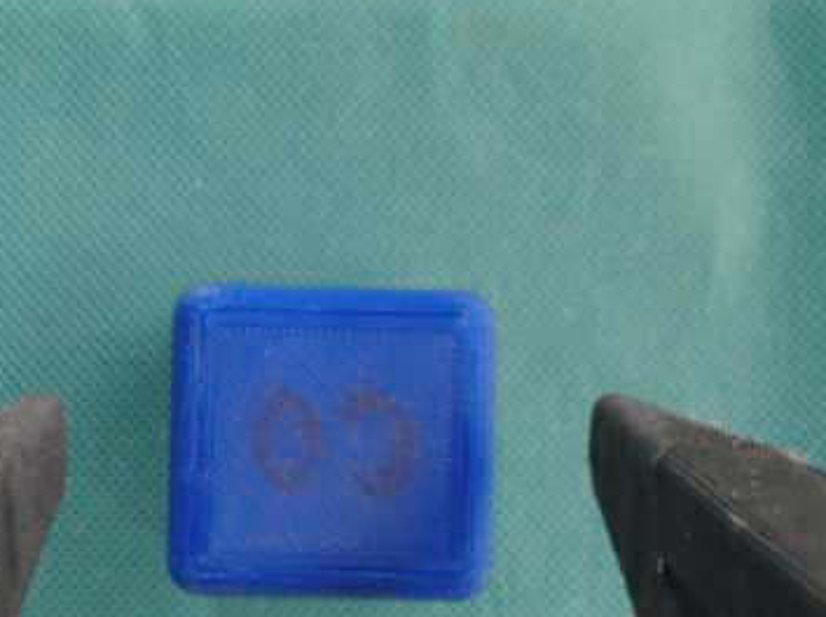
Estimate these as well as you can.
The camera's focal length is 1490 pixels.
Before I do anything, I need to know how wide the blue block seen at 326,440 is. 3.9 cm
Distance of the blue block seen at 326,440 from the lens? 17.8 cm
